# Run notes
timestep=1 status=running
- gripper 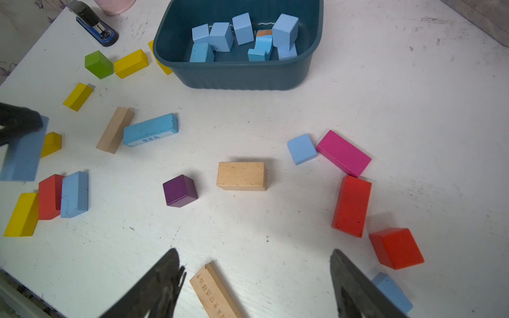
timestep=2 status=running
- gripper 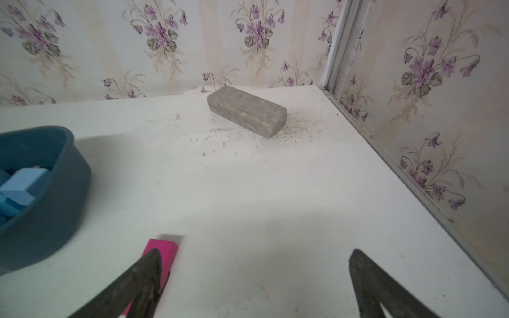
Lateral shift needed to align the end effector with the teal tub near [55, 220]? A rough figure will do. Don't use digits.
Left: twenty-one centimetres.
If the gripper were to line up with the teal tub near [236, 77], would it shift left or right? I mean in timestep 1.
Left.
